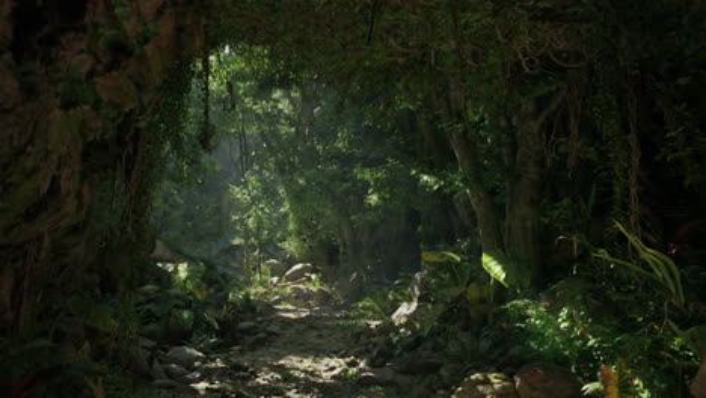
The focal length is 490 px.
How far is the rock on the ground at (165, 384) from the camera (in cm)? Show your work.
Endpoints: (152, 384), (178, 384)
Real size ≈ 32.1 cm
Apparent size = 178 - 152 = 26 px
Depth = focal length * real size / apparent size = 490 * 32.1 / 26 = 605.0 cm
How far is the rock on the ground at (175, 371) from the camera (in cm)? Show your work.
Endpoints: (162, 365), (187, 375)
Real size ≈ 35.3 cm
Apparent size = sqrt((187 - 162)^2 + (375 - 365)^2) = 27 px
Depth = focal length * real size / apparent size = 490 * 35.3 / 27 = 640.6 cm
